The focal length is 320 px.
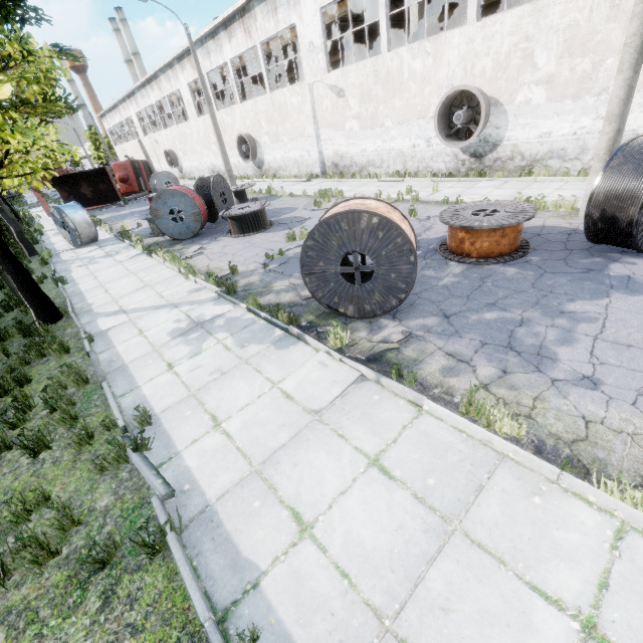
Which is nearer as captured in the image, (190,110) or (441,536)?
(441,536)

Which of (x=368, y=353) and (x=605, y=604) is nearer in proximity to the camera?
(x=605, y=604)

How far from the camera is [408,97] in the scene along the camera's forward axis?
15.0 meters

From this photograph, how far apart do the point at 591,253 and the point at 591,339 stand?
129 inches

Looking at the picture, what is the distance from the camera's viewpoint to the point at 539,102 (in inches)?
459

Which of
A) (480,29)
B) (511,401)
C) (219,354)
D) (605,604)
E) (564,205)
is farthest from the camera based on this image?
(480,29)

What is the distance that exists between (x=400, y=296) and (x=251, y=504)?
13.1ft

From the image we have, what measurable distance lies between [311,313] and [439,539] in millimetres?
4564

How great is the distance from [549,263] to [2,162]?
12.5 metres

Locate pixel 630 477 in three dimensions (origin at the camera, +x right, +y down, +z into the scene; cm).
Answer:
(297, 150, 310)

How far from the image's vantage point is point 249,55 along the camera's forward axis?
83.1 feet

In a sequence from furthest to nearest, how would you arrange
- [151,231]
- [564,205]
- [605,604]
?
[151,231]
[564,205]
[605,604]

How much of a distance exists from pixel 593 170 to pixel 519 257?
3.36 m

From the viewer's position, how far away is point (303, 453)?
3.94 m

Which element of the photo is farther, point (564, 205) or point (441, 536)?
point (564, 205)

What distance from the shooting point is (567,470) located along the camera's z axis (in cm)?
314

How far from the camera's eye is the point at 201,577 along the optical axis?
3.01 meters

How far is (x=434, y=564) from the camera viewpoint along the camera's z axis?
2789 millimetres

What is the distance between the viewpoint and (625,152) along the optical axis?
19.5 ft

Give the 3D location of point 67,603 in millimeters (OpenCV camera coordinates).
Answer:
(-2381, 2645, 3018)

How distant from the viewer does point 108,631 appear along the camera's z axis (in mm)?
2783

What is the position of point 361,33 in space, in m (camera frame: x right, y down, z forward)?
(4.05, -29.38, 32.81)

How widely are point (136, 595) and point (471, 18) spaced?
708 inches
